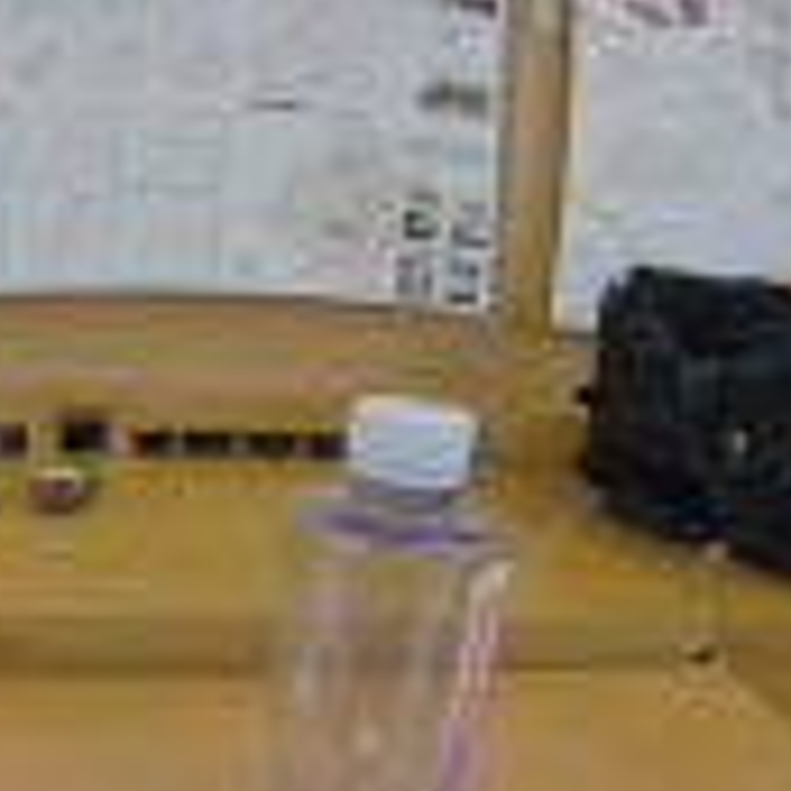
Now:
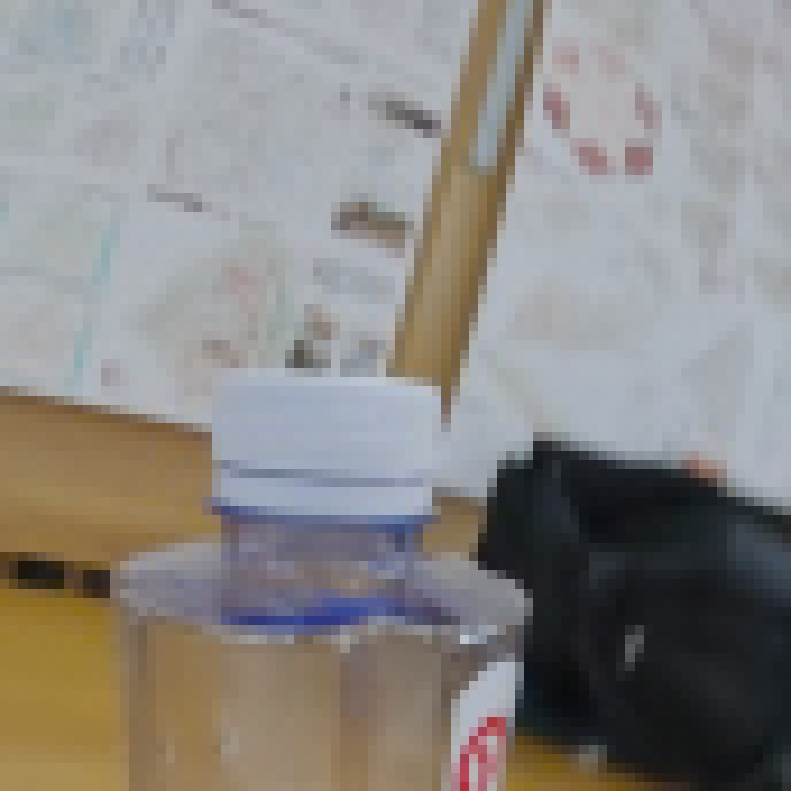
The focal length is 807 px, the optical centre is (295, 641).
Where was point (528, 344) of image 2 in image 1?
[621, 188]
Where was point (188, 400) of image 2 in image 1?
[319, 275]
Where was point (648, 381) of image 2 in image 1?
[742, 211]
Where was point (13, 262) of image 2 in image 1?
[138, 182]
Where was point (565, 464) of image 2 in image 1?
[659, 286]
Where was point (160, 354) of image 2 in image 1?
[286, 239]
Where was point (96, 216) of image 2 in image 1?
[204, 131]
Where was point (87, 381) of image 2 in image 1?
[226, 272]
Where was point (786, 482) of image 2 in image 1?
out of view
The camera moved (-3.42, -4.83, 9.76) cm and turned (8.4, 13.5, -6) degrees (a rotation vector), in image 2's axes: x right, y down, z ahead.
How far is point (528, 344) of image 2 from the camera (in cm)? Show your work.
Same point in image 1: (621, 188)
Lens distortion: too large to triangulate
Estimated depth ≈ 94.0 cm
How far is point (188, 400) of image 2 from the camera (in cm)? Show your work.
Same point in image 1: (319, 275)
Lens distortion: too large to triangulate
Estimated depth ≈ 82.8 cm
